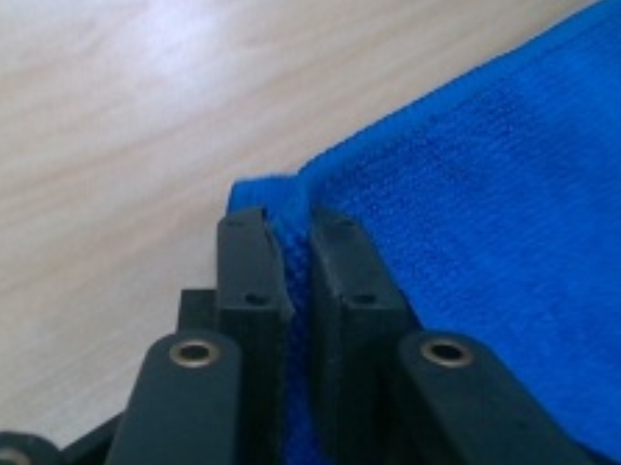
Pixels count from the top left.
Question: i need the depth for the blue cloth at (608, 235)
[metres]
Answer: 0.190 metres.

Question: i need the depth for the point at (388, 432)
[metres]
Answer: 0.077 metres.

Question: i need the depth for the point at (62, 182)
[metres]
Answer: 0.190 metres.

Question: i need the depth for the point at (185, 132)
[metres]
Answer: 0.210 metres.

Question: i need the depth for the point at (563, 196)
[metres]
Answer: 0.187 metres.

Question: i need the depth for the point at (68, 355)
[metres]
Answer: 0.156 metres.

